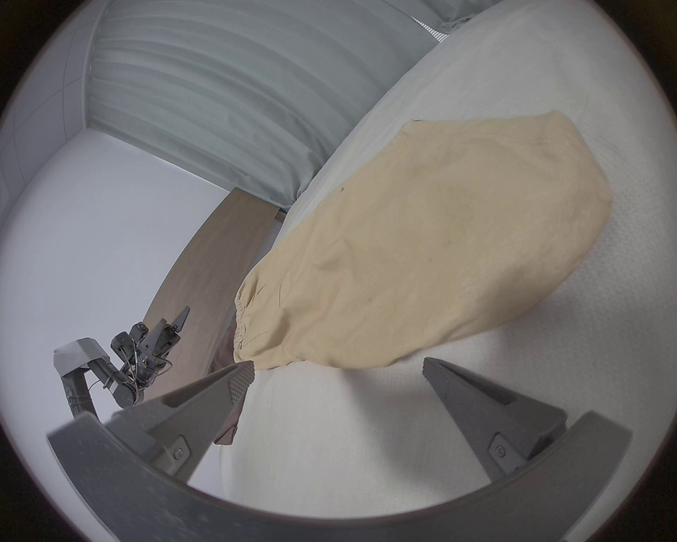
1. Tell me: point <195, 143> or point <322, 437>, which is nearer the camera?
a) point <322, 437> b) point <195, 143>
a
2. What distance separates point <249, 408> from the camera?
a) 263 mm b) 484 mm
a
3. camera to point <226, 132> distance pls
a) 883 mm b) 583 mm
a
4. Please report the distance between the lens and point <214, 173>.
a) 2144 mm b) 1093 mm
b
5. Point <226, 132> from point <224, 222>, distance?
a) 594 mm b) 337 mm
a
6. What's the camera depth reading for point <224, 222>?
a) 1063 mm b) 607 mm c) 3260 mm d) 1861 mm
a
